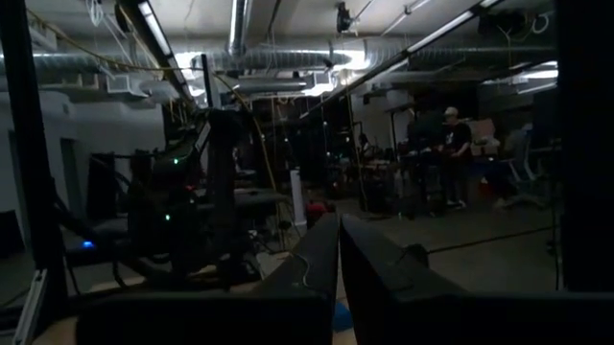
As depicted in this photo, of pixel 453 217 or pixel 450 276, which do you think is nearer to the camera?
pixel 450 276

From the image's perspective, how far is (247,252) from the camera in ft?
2.492

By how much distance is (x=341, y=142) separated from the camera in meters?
5.611

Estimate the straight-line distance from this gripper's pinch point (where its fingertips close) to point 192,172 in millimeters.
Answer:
485

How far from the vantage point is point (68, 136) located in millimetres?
4701

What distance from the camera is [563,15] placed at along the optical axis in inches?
50.29

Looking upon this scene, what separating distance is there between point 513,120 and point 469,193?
4.711ft

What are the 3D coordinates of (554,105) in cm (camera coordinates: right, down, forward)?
(211.3, -59.6, 268.4)

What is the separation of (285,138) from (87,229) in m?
4.987

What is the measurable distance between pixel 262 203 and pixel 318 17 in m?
3.782

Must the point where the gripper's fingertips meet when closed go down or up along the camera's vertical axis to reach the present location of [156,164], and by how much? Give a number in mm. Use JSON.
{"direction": "up", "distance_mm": 36}

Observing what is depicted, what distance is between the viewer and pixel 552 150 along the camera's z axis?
2.682 metres

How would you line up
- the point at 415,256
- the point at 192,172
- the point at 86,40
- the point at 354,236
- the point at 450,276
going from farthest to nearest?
1. the point at 86,40
2. the point at 450,276
3. the point at 415,256
4. the point at 192,172
5. the point at 354,236

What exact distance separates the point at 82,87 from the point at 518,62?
6.739m

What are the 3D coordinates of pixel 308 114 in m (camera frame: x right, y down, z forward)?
(-0.033, -1.077, 5.628)

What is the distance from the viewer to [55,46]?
3.643 metres

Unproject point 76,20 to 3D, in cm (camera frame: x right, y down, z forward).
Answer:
(-265.3, -174.6, 350.7)

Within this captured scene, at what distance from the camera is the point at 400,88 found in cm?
555.8

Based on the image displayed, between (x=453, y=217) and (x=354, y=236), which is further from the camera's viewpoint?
(x=453, y=217)

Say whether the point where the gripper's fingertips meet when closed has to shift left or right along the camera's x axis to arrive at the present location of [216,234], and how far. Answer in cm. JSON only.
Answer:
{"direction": "left", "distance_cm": 22.1}

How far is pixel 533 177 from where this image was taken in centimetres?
442.6

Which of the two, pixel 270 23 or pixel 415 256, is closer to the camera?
pixel 415 256

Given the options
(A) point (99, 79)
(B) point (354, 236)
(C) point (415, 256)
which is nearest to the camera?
(B) point (354, 236)

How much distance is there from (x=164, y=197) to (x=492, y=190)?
5.305 m

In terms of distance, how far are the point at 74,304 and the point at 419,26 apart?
200.95 inches

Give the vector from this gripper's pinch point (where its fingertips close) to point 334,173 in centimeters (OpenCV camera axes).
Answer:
(41.7, -2.8, 546.7)

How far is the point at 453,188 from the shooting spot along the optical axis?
16.035ft
